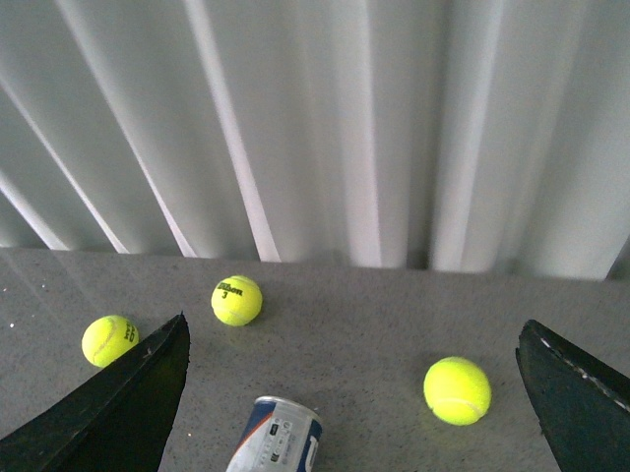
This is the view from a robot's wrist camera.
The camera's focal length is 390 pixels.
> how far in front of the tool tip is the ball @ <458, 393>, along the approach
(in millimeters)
187 mm in the pointing direction.
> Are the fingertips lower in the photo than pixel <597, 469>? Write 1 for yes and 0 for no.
0.
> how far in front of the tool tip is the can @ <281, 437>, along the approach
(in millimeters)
145 mm in the pointing direction.
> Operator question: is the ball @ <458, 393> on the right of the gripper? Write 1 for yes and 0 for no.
1
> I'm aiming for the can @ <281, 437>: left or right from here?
Left, that's it.
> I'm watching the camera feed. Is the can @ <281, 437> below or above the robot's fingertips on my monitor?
The can @ <281, 437> appears below the robot's fingertips in the camera image.
